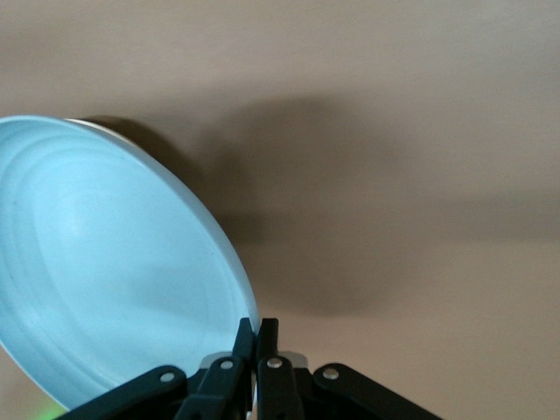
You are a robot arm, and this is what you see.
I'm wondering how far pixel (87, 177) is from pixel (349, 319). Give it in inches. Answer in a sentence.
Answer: My estimate is 8.7 inches.
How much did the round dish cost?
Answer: Can't tell from the photo.
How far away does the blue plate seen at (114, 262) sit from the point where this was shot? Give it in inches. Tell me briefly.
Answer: Roughly 7.9 inches.
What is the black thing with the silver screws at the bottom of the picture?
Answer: It is a gripper, holding the edge of a round dish.
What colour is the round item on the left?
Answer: Light blue.
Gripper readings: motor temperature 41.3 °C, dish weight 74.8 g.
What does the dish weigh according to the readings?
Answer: The dish weighs 74.8 g.
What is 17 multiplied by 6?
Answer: 17 multiplied by 6 is 102.
